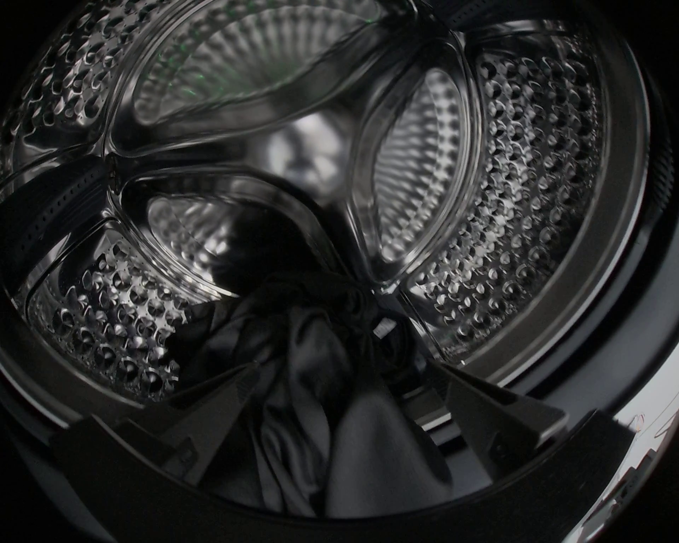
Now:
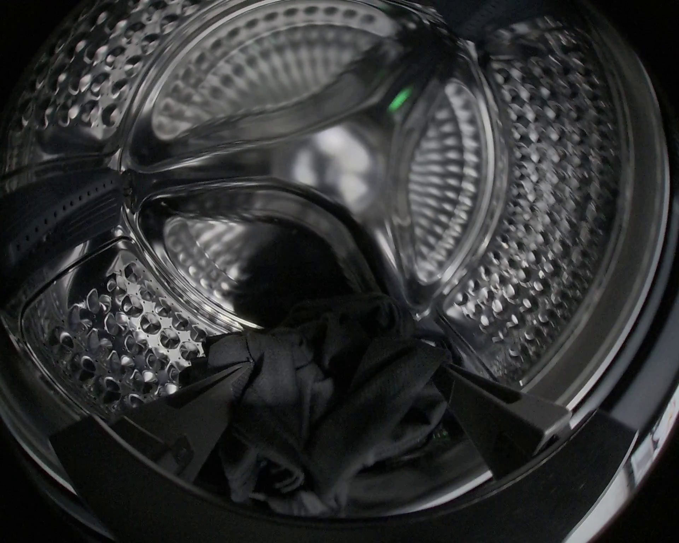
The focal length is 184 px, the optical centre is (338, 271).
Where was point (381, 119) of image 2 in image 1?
[354, 106]
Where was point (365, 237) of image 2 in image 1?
[329, 220]
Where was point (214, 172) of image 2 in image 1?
[192, 155]
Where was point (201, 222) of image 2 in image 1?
[182, 201]
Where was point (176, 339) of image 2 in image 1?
[162, 309]
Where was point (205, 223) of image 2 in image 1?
[185, 203]
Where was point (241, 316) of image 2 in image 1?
[218, 285]
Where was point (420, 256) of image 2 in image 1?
[388, 236]
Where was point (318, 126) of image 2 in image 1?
[291, 116]
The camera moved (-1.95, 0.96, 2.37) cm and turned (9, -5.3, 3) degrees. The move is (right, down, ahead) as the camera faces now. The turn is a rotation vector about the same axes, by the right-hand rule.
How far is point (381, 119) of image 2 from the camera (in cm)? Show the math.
In image 1: (354, 106)
Lens distortion: too large to triangulate
Estimated depth ≈ 13.5 cm
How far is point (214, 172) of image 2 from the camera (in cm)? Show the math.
In image 1: (192, 155)
Lens distortion: too large to triangulate
Estimated depth ≈ 14.6 cm
